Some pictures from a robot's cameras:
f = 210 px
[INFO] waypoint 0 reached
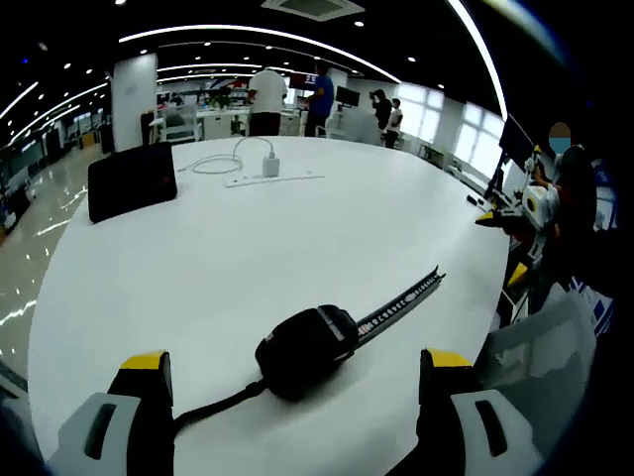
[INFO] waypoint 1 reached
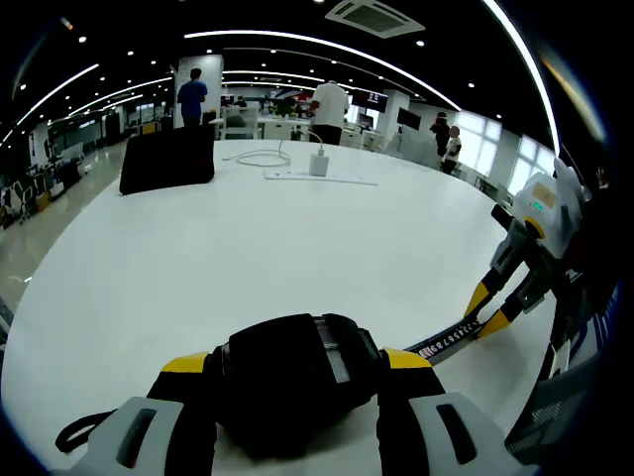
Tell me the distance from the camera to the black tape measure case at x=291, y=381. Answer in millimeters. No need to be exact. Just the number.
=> 63
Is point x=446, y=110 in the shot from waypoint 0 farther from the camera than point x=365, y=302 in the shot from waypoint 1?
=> yes
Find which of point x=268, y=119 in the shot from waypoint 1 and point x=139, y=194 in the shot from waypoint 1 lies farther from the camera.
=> point x=268, y=119 in the shot from waypoint 1
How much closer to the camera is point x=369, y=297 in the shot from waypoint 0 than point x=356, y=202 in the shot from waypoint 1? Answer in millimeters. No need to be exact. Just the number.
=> 126
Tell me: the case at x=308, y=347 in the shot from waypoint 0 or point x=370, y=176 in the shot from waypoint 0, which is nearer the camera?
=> case at x=308, y=347 in the shot from waypoint 0
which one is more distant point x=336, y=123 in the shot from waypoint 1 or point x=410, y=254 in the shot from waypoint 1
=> point x=336, y=123 in the shot from waypoint 1
